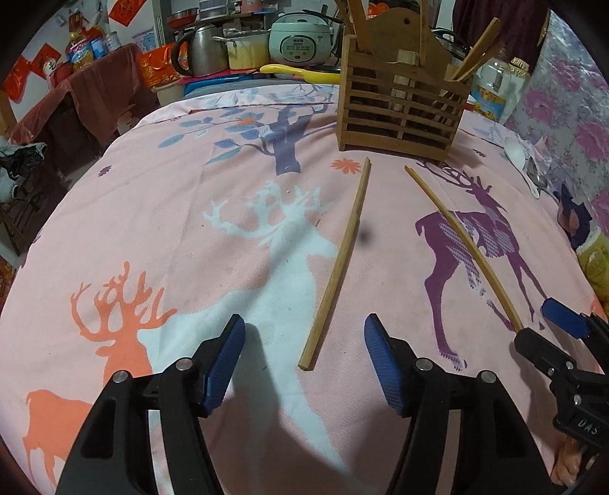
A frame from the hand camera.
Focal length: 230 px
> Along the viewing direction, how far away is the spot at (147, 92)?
117.9 cm
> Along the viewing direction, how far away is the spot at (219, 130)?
26.7 cm
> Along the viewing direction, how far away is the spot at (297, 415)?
9.6 cm
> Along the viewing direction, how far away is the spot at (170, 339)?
11.2 cm
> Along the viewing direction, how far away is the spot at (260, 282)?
13.8 cm
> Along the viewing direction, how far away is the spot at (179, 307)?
12.5 cm
